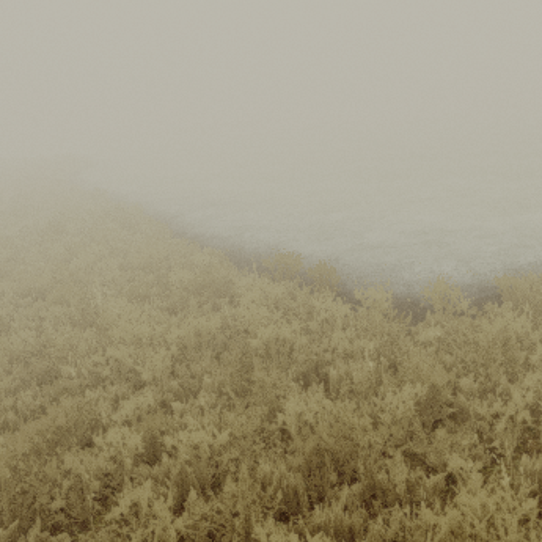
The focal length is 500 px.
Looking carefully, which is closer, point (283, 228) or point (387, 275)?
point (387, 275)

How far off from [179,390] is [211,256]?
4.19 meters

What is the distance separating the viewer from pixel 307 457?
13.5ft

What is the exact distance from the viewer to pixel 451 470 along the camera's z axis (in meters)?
3.96

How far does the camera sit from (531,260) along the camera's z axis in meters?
8.98

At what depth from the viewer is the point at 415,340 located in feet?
19.7

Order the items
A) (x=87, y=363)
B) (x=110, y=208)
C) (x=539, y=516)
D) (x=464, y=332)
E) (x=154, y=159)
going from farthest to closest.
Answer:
1. (x=154, y=159)
2. (x=110, y=208)
3. (x=87, y=363)
4. (x=464, y=332)
5. (x=539, y=516)

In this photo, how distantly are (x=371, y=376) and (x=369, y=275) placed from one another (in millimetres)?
4065

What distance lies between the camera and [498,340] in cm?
527

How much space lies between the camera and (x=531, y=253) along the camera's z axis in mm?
9309

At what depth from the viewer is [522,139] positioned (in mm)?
30790

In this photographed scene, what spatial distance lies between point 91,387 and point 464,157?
24.1 meters

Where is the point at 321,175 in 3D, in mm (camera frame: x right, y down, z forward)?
(2470, -4635, 23561)

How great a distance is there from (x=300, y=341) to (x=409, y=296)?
2877mm

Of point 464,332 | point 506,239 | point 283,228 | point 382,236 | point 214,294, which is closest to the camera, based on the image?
point 464,332

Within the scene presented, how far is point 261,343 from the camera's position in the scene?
19.3 ft

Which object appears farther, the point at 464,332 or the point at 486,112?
the point at 486,112

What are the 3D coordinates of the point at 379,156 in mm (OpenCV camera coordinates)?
(6682, -7054, 29633)

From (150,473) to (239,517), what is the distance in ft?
3.57

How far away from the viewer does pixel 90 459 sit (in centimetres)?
442

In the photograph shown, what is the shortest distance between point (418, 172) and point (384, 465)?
65.0ft

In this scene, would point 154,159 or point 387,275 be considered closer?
point 387,275
